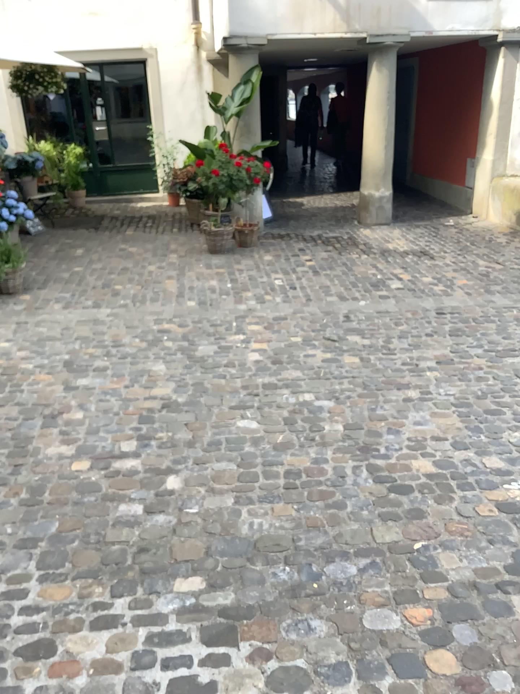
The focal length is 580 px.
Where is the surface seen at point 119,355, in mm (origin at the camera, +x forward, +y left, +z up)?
(3787, 909, -102)

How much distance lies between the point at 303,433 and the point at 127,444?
2.82 ft

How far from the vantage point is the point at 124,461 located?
2.65 m

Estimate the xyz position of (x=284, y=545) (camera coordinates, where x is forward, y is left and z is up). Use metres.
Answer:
(2.15, -0.09, -0.76)

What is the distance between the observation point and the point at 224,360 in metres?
3.73

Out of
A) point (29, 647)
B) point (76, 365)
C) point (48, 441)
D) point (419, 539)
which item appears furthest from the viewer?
point (76, 365)

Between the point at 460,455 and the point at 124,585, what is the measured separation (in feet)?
5.28

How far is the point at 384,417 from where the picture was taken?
10.0ft

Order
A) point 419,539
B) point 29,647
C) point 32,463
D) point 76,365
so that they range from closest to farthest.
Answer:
point 29,647 → point 419,539 → point 32,463 → point 76,365

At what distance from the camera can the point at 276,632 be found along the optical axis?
1.78 m

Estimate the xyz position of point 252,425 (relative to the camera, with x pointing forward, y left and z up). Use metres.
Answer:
(2.98, 0.04, -0.44)

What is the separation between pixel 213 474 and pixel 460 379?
5.62 feet

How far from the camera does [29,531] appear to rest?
2.20 m

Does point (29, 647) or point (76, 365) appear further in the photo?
point (76, 365)

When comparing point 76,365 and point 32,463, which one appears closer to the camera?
point 32,463

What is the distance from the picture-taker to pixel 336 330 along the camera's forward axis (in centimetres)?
423

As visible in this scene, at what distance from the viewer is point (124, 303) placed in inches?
189

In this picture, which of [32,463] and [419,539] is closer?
[419,539]

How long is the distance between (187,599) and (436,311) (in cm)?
337

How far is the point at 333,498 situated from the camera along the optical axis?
2.41 metres

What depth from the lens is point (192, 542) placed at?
7.09ft

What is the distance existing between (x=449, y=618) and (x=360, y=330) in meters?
2.58

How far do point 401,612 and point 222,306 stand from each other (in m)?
3.17
